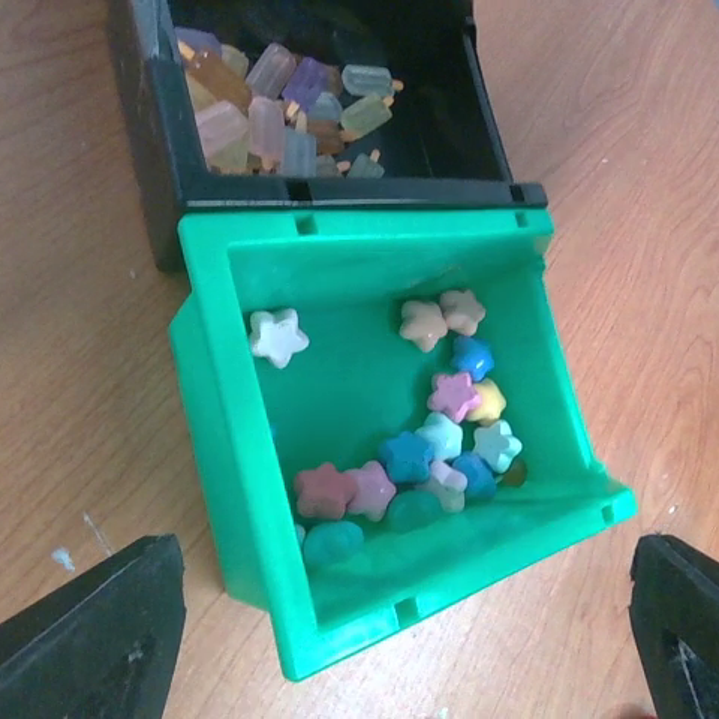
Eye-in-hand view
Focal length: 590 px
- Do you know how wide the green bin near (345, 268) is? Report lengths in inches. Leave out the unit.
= 6.3
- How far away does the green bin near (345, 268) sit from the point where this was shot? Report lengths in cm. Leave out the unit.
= 20.4
